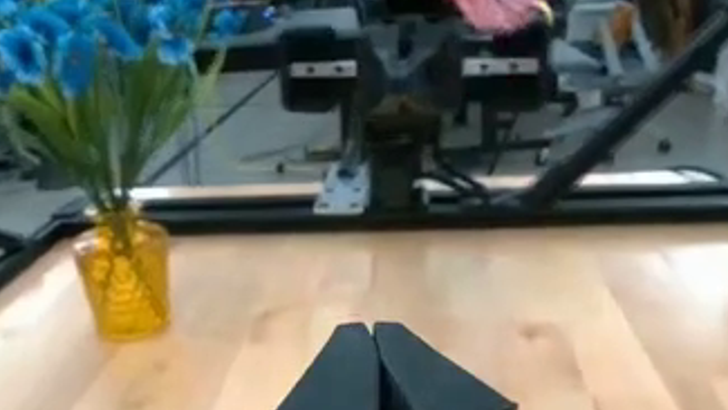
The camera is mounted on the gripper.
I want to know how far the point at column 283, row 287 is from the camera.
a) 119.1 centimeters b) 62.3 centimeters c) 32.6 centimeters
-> b
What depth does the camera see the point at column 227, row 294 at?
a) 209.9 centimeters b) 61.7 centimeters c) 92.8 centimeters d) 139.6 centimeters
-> b
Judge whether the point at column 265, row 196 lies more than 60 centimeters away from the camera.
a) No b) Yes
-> b
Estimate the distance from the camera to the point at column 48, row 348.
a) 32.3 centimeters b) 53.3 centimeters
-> b
